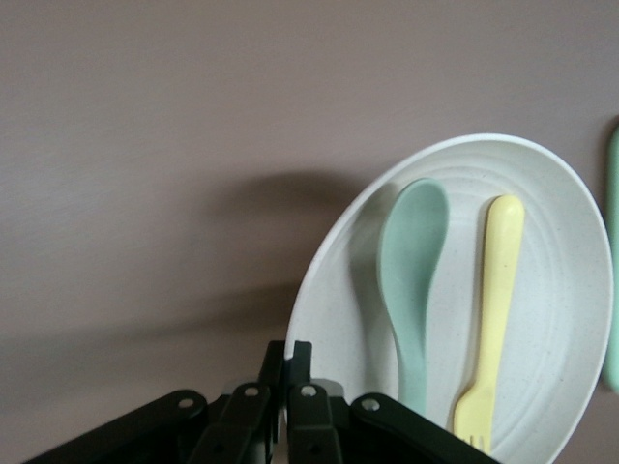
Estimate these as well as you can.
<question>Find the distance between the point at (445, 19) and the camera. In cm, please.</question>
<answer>around 26.6 cm</answer>
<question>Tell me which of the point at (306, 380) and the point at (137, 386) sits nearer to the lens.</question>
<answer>the point at (306, 380)</answer>
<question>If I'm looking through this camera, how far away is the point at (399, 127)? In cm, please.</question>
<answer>around 26.5 cm</answer>
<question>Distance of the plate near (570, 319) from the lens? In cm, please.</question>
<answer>around 22.3 cm</answer>
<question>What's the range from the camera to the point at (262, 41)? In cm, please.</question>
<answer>around 23.2 cm</answer>
